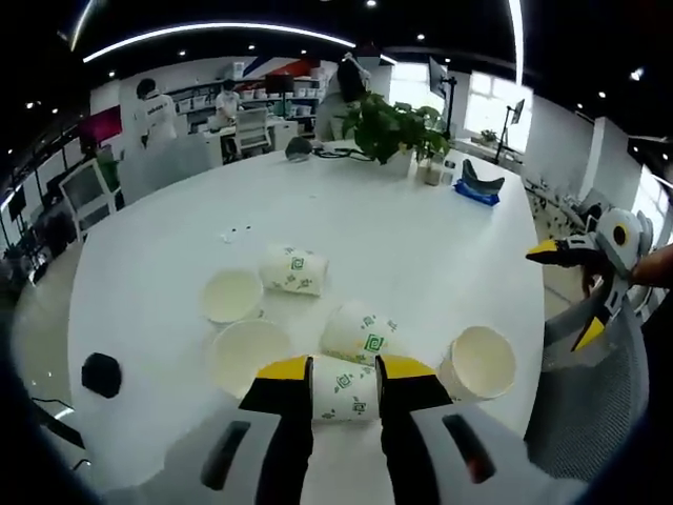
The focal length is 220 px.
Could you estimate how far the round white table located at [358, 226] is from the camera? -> Approximately 465 mm
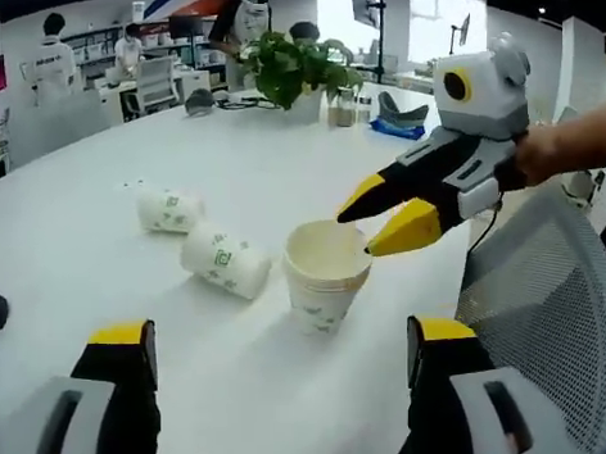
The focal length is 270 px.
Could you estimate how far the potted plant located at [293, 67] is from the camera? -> Approximately 667 mm
